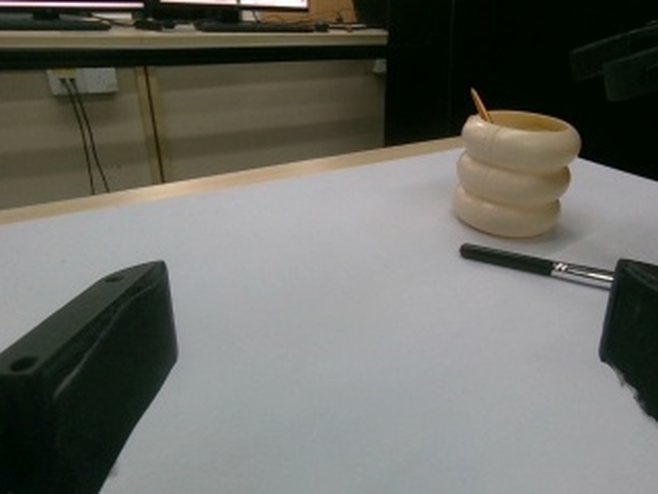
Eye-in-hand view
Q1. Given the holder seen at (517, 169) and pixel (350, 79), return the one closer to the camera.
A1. the holder seen at (517, 169)

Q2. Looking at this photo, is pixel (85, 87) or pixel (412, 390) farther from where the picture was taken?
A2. pixel (85, 87)

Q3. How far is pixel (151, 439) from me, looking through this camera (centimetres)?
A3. around 21.4 centimetres

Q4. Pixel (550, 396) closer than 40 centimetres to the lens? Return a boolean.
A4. true

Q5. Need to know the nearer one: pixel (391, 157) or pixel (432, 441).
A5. pixel (432, 441)

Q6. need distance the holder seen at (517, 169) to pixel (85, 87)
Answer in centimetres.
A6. around 132.2 centimetres

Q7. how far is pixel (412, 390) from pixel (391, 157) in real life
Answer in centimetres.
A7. around 47.9 centimetres

